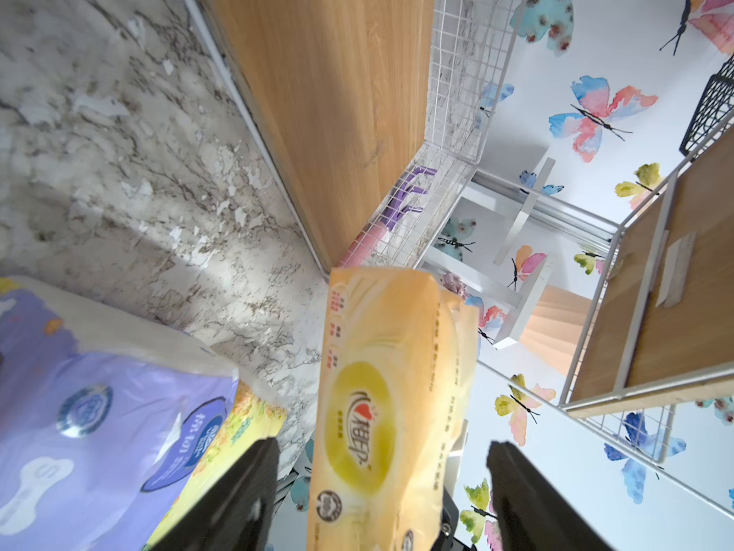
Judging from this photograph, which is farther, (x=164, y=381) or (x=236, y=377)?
(x=236, y=377)

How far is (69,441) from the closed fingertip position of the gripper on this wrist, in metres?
0.093

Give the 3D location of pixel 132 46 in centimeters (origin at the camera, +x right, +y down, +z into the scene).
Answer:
(-8.3, -7.7, 11.7)

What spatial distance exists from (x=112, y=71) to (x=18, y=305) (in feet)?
0.261

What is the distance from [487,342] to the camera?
25.17 inches

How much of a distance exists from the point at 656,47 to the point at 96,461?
63.4 centimetres

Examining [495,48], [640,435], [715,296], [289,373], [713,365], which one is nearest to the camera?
[713,365]

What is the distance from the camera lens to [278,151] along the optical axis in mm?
179

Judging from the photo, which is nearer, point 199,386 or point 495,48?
point 199,386

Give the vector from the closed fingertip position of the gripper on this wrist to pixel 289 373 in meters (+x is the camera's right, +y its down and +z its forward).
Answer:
(-0.096, 0.058, 0.279)

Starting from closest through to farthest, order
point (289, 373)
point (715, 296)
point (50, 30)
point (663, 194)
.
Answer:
1. point (50, 30)
2. point (715, 296)
3. point (663, 194)
4. point (289, 373)

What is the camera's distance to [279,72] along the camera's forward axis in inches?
6.12

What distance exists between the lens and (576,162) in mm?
567

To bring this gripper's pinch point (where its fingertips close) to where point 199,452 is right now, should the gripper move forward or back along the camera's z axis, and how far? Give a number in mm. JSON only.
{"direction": "forward", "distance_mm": 66}

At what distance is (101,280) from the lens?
0.144 meters

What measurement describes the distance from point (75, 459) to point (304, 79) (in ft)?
0.581

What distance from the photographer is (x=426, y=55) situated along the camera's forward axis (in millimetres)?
277

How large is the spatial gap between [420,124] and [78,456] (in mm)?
345

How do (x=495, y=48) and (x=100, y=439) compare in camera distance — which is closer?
(x=100, y=439)

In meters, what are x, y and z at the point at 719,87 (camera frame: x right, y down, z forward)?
(0.394, -0.198, 0.328)

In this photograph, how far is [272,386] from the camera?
348 mm

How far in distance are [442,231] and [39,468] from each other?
28.42 inches

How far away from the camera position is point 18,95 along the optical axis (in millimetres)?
100

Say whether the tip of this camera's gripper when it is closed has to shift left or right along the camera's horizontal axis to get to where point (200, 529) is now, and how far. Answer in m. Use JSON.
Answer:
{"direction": "left", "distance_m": 0.038}

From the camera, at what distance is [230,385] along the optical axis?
0.165m

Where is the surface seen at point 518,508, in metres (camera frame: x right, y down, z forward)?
(0.037, 0.054, 0.073)

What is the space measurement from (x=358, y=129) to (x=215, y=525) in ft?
0.757
